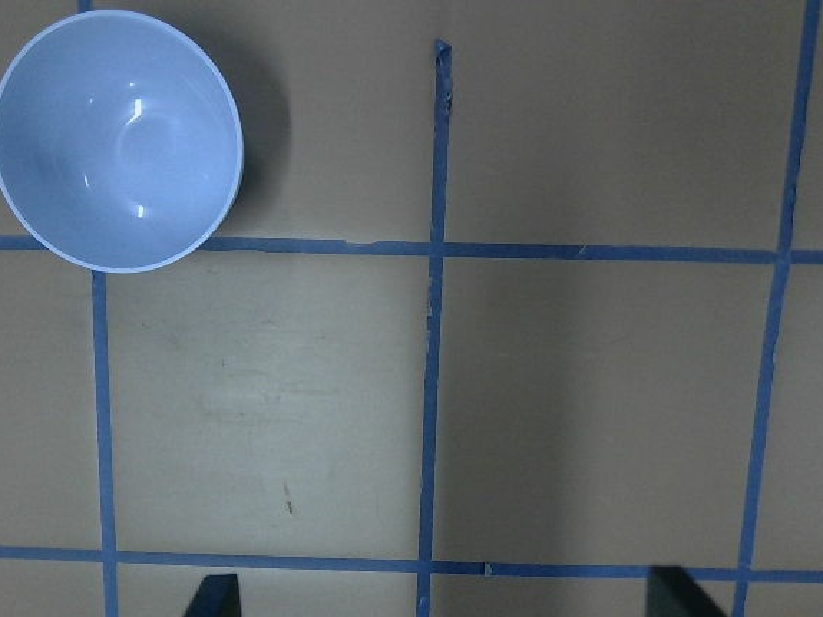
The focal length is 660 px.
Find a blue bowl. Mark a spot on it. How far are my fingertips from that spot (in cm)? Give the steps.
Where the fingertips would meet: pixel (438, 585), depth ≈ 16.0 cm
Blue bowl: pixel (116, 132), depth ≈ 44.8 cm
Forward = object depth - fingertip depth = 44.8 - 16.0 = 28.8 cm
Right of the fingertips ≈ -19.4 cm
Down from the fingertips ≈ -20.2 cm
Straight-line distance = √(forward² + right² + down²) = √(28.8² + (-19.4)² + (-20.2)²) = 40.2 cm
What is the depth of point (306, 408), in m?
0.490
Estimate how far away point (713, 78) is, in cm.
44.6
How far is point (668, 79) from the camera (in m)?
0.447
